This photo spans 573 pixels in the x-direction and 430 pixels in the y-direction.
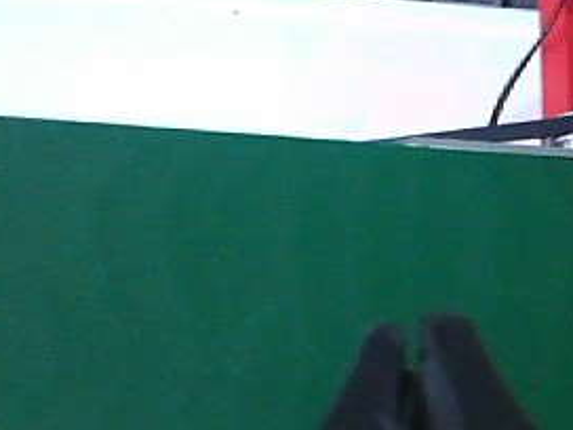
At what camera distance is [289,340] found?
1.095 feet

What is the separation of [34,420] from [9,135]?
4.75 inches

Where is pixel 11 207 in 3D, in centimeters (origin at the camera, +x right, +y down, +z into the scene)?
(-9.4, -0.3, 37.4)

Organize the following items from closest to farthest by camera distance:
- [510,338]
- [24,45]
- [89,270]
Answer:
[510,338] < [89,270] < [24,45]

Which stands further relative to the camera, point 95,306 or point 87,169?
point 87,169

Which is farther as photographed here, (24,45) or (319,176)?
(24,45)

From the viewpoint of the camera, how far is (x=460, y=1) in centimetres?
56.3

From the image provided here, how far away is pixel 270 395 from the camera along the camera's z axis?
0.321 metres

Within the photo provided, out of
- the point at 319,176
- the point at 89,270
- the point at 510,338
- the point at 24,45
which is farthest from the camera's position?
the point at 24,45

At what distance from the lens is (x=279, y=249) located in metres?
0.357

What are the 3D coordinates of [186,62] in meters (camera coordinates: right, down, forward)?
(-0.051, -0.078, 0.532)

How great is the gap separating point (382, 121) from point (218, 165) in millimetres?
138

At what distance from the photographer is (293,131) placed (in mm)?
496

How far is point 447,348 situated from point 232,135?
29.5cm

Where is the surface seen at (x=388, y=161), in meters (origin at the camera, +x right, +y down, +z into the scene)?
(0.038, -0.020, 0.381)

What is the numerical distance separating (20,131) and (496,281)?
183 mm

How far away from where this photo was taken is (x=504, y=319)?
1.097 ft

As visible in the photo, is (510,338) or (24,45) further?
(24,45)

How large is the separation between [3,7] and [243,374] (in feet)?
1.052

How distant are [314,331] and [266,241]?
4.1 centimetres

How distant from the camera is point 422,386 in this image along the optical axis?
0.097m

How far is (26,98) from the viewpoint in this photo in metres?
0.518

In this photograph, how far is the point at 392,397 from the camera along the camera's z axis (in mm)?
94
